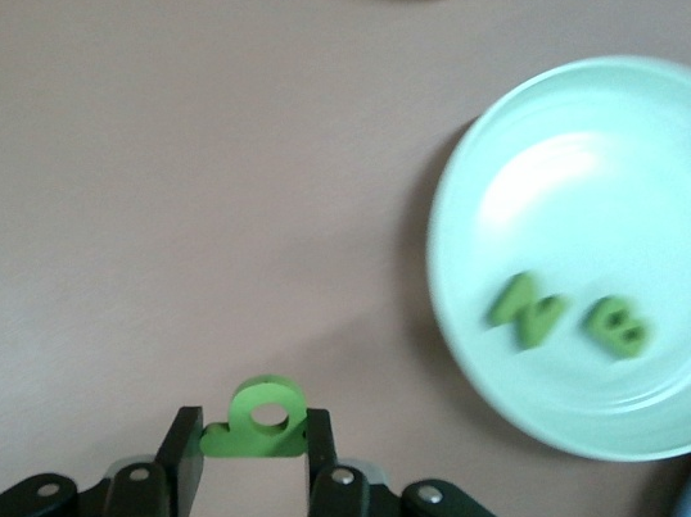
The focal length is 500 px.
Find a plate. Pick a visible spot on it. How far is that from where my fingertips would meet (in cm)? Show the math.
Where the fingertips would meet: pixel (252, 451), depth ≈ 16.4 cm
Plate: pixel (564, 187), depth ≈ 26.3 cm
Forward = object depth - fingertip depth = 26.3 - 16.4 = 9.9 cm
Right of the fingertips ≈ 16.0 cm
Down from the fingertips ≈ -10.3 cm
Total distance = √(forward² + right² + down²) = √(9.9² + 16.0² + (-10.3)²) = 21.4 cm
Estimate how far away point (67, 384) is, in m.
0.246
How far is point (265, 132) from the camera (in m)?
0.260
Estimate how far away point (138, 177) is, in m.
0.254
